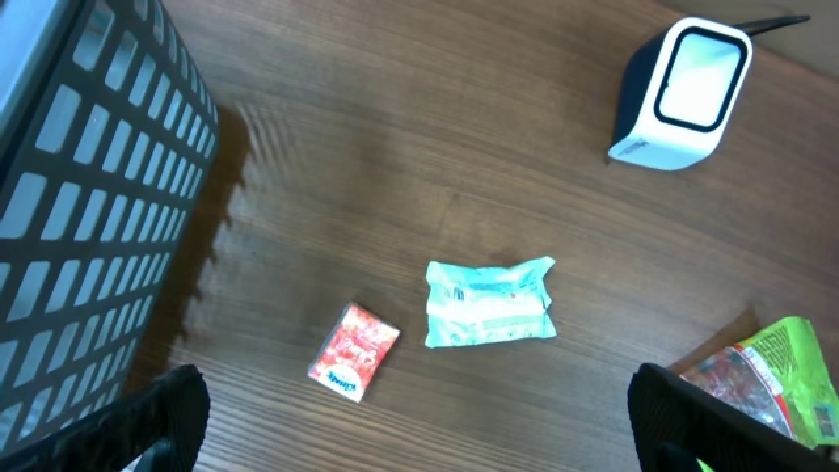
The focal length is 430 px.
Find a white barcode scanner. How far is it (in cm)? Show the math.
Location: (688, 66)
Opposite edges: (648, 43), (734, 104)
Size in the image = sqrt((734 - 648)^2 + (104 - 43)^2) = 105 px
Physical size ≈ 9.7 cm
Distance = focal length * physical size / size in the image = 430 * 9.7 / 105 = 39.7 cm
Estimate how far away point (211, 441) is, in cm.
38.0
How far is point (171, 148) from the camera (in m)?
0.278
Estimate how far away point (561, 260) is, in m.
0.439
